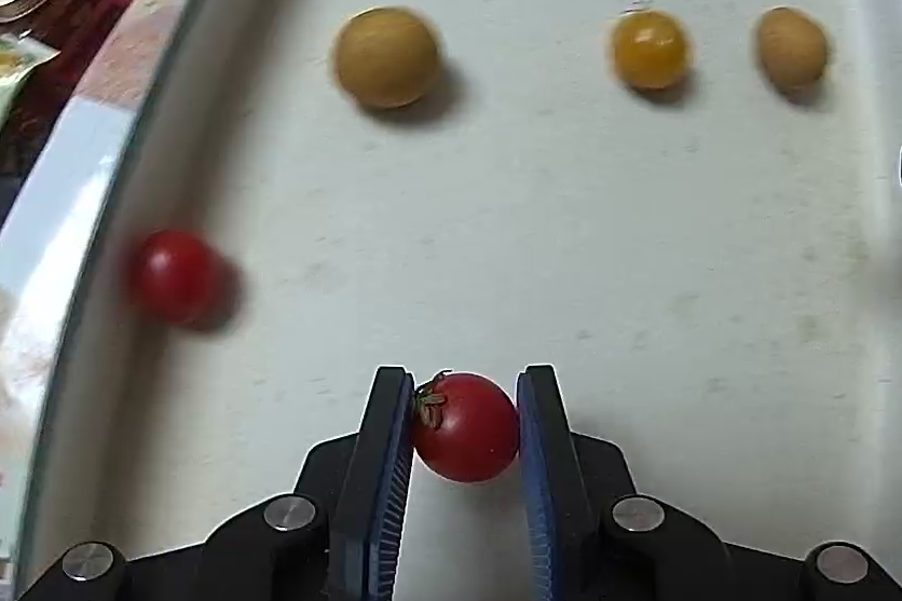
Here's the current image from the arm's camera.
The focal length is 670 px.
Q1. With image rows numbered from the top starting at zero, is the row number of the brown fruit at (x=384, y=54) larger than that of the red cherry tomato at (x=468, y=424)?
A1. no

Q2. Ranking the objects by how close they appear to the image's bottom edge, closest first, does the red cherry tomato at (x=468, y=424) rank above the brown fruit at (x=384, y=54)?
A2. yes

